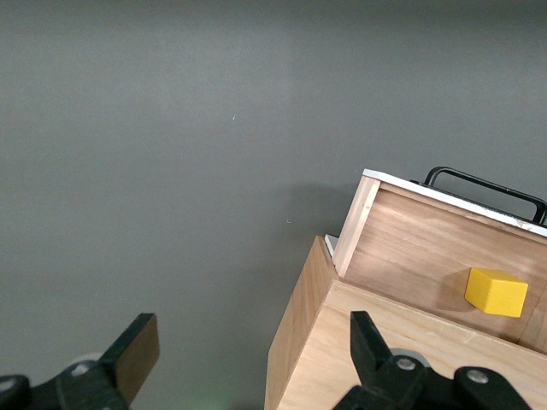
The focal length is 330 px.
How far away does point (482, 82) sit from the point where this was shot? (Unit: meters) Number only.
0.540
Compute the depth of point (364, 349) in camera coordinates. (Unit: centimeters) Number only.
12.5
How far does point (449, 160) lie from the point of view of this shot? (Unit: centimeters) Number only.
56.7
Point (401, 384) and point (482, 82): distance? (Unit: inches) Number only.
23.5
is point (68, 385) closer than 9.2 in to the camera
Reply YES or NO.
YES
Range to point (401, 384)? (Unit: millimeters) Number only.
96
